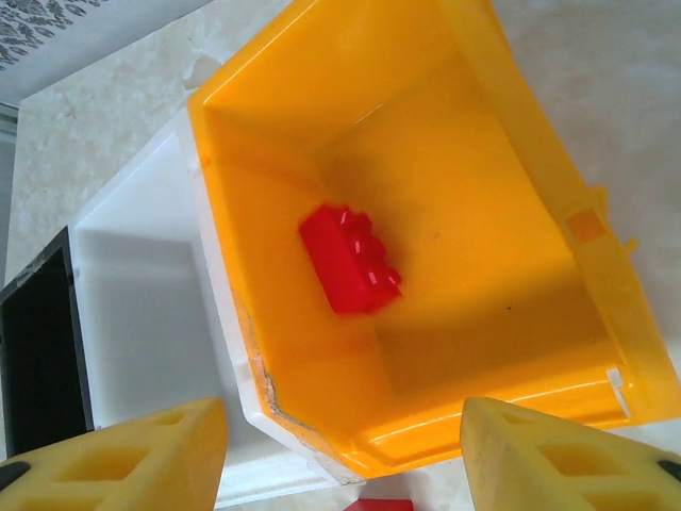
How far is the spot at pixel (6, 226) located from the white bin @ (137, 308)?
Answer:
470 mm
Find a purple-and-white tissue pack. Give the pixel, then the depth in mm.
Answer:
Can't see any purple-and-white tissue pack
Which one is deeper in the image, the orange bin @ (467, 214) or the spot at pixel (574, 270)?
Answer:
The orange bin @ (467, 214)
How much distance separates the camera from the spot at pixel (263, 350)?
Answer:
156 mm
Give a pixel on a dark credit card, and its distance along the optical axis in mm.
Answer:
No dark credit card visible
